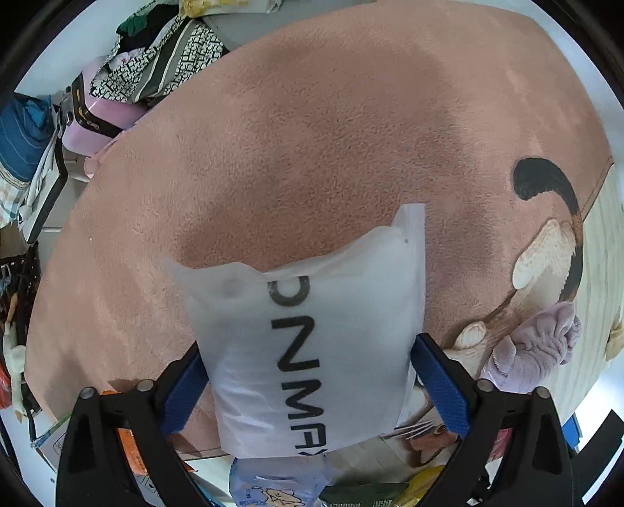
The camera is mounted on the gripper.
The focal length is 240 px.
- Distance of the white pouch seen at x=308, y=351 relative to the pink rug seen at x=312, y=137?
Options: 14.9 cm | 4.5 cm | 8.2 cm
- 8.2 cm
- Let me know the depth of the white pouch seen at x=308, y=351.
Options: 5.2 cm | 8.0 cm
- 8.0 cm
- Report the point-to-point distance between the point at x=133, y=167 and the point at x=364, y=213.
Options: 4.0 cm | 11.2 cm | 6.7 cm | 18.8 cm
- 11.2 cm
